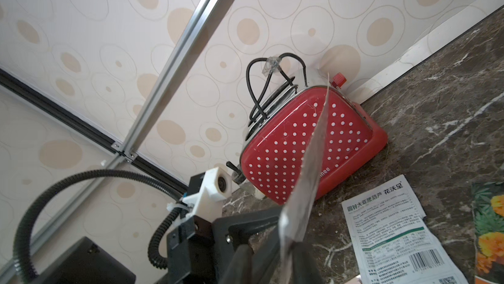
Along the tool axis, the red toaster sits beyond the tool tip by 27.5 cm.
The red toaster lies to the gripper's right.
